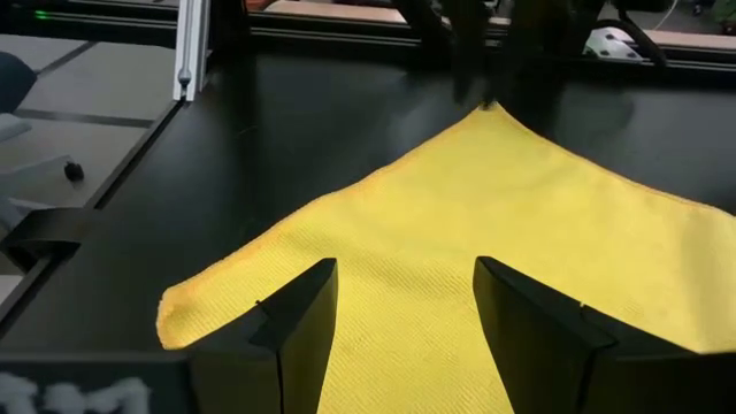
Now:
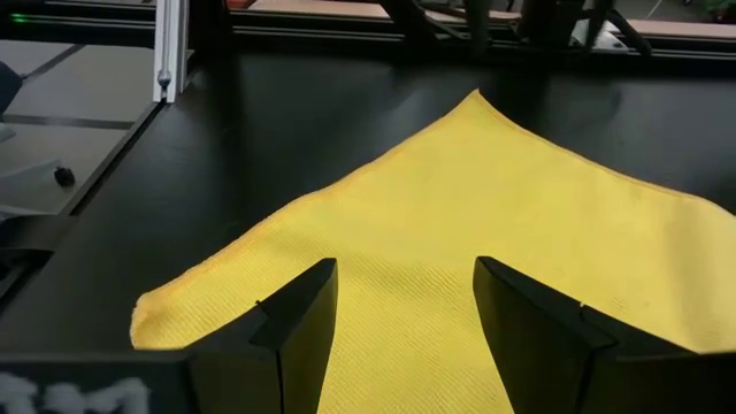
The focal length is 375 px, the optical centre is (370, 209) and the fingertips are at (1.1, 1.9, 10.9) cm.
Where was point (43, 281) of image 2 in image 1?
[68, 273]
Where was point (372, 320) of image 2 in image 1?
[387, 319]
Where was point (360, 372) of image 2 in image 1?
[376, 371]
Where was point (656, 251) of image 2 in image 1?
[670, 259]
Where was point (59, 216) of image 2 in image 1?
[84, 209]
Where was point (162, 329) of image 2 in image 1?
[187, 322]
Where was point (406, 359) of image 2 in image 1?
[423, 359]
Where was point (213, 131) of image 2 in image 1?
[229, 130]
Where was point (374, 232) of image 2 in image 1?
[390, 233]
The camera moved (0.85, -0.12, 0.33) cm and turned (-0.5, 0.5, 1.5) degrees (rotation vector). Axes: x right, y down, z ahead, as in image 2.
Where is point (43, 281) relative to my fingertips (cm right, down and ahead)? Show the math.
In image 1: (68, 273)
Lens distortion: small
With the camera's turn undone = (68, 273) rotated by (0.5, -0.5, -1.5) degrees = (65, 278)
Shift in x = 65 - 43 = 22 px
Pixels from centre = 65 - 370 = -305 px
Depth = (focal length * move right - pixels from centre * move ahead) / shift = (375 * 0.85 - (-305) * 0.33) / 22 = (318.75 - (-100.65)) / 22 = 419.4 / 22 = 19.1 cm
Right of the camera: about -16.9 cm
Down from the camera: about 3.7 cm
From the fingertips = (right, down, depth) - fingertips = (-16.9, 3.7, 19.1) - (1.1, 1.9, 10.9) = (-18.0, 1.8, 8.2) cm
Would closing now pinch that exact spot? no
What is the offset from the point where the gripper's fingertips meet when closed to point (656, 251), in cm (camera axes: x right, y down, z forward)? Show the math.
In image 1: (670, 259)
Lens distortion: small
With the camera's turn undone = (670, 259) rotated by (0.5, -0.5, -1.5) degrees = (666, 248)
Shift in x = 666 - 656 = 10 px
Pixels from centre = 666 - 370 = 296 px
Depth = (focal length * move right - pixels from centre * move ahead) / shift = (375 * 0.85 - 296 * 0.33) / 10 = (318.75 - 97.68) / 10 = 221.07 / 10 = 22.1 cm
Right of the camera: about 17.1 cm
Down from the camera: about 2.5 cm
From the fingertips = (right, down, depth) - fingertips = (17.1, 2.5, 22.1) - (1.1, 1.9, 10.9) = (16.0, 0.6, 11.2) cm
Would closing now pinch that exact spot? no
